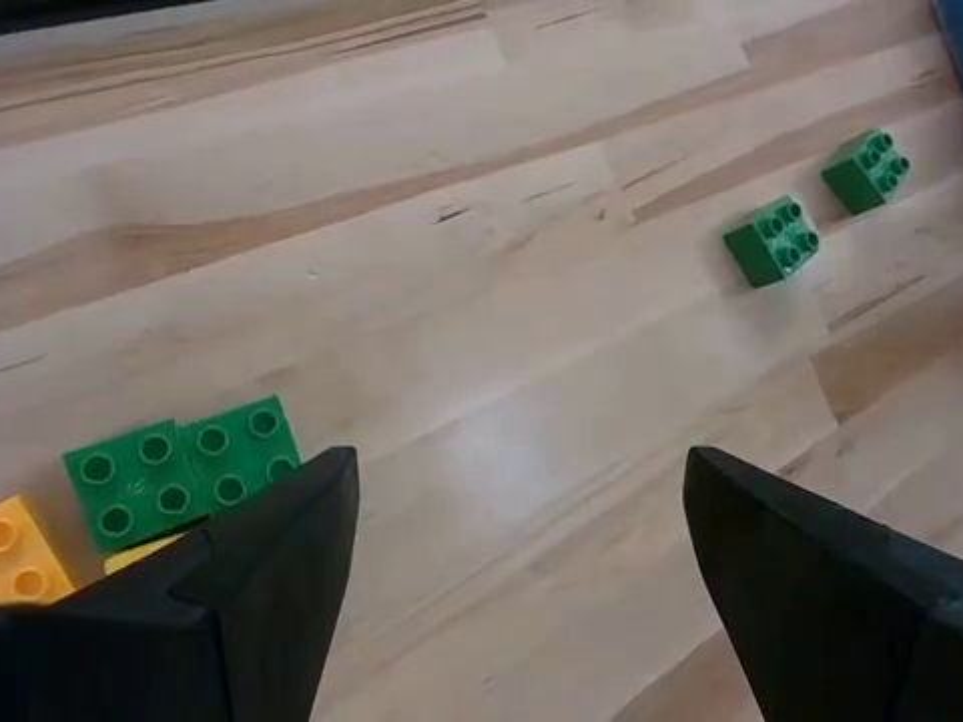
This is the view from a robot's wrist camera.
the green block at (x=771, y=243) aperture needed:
3.8 centimeters
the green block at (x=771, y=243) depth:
31.0 centimeters
